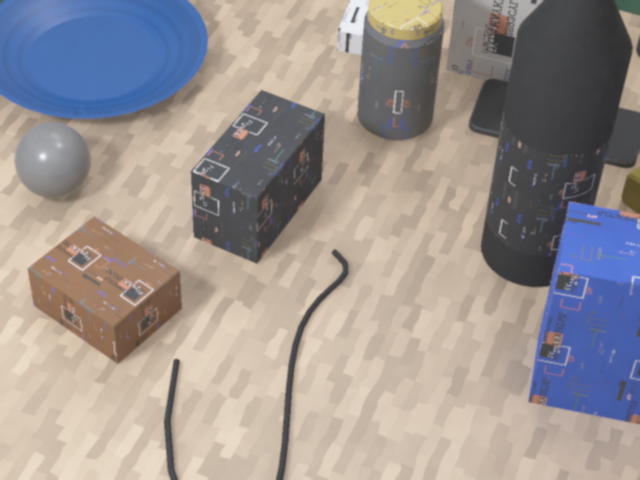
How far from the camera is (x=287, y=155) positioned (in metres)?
1.202

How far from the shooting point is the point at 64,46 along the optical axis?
4.631 feet

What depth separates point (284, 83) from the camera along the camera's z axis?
1391 mm

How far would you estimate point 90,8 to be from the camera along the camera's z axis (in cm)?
144.9

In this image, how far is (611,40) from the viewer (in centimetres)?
104.8

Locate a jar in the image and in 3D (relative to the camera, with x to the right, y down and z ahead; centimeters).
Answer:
(400,67), at (7.2, -15.3, 126.8)

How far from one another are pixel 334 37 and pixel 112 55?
0.734 ft

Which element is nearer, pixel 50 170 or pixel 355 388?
pixel 355 388

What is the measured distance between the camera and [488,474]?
3.568ft

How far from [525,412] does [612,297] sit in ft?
0.481

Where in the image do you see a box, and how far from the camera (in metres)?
(105,289), 1.137 metres

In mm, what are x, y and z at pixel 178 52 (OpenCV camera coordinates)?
(-139, -184, 1401)

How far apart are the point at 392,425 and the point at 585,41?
329 mm

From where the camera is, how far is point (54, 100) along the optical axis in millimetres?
1349

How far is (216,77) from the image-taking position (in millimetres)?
1394

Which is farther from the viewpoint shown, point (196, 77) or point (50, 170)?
point (196, 77)

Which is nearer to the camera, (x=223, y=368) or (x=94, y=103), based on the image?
(x=223, y=368)

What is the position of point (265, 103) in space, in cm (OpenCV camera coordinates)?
(-4.8, -11.9, 124.7)

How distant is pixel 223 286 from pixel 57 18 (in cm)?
39.4
